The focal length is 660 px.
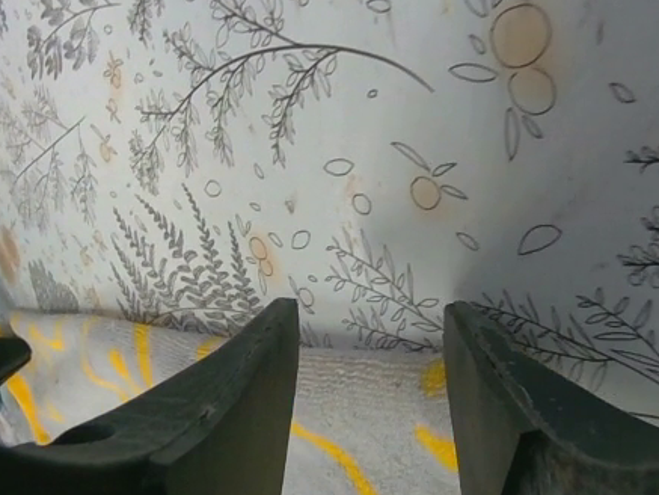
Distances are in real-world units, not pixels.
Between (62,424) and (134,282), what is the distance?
232 mm

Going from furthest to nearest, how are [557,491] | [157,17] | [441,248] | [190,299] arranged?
[190,299]
[157,17]
[441,248]
[557,491]

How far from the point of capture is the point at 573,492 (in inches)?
2.09

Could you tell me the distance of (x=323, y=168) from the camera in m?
0.171

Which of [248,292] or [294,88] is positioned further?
[248,292]

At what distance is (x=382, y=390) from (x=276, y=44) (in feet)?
0.315

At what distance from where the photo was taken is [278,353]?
4.62 inches

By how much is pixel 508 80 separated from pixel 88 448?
9.3cm

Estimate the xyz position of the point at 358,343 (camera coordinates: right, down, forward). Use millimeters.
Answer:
(8, 27, 186)

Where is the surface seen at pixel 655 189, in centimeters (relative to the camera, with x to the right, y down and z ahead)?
(5.4, -1.0, 10.5)

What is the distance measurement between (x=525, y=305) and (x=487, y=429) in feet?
0.157

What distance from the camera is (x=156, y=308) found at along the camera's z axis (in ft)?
0.969

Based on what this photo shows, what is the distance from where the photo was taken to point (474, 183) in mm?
134

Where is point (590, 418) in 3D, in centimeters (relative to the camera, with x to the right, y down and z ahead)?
(3.1, 2.0, 7.7)

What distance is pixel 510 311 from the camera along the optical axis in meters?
0.138

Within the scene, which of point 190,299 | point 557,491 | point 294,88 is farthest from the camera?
point 190,299

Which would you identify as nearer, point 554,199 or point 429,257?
point 554,199

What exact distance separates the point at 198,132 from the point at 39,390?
14.41 inches

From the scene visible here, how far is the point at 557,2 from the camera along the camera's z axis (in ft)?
0.352

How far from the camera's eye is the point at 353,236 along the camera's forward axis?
171 mm

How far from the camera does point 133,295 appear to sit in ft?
1.021

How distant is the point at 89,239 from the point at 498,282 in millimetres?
247

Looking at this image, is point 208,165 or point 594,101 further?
point 208,165
